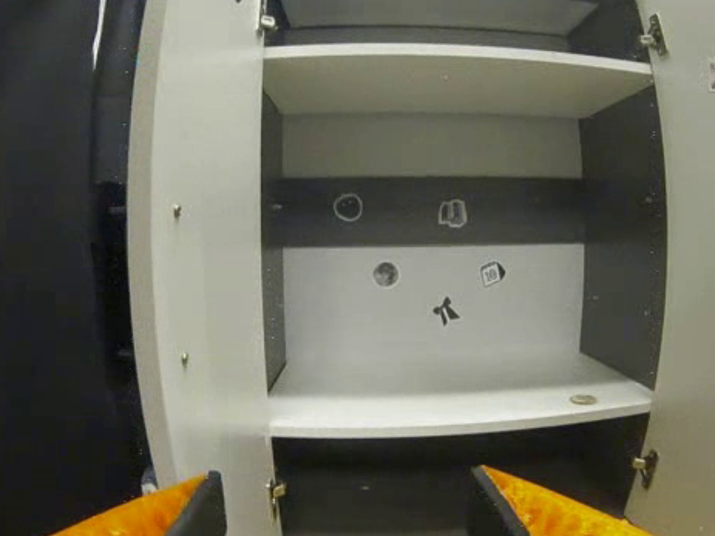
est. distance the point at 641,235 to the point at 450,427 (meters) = 0.36
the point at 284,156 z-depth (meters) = 0.70
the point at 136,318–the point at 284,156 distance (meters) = 0.51
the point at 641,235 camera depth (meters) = 0.55
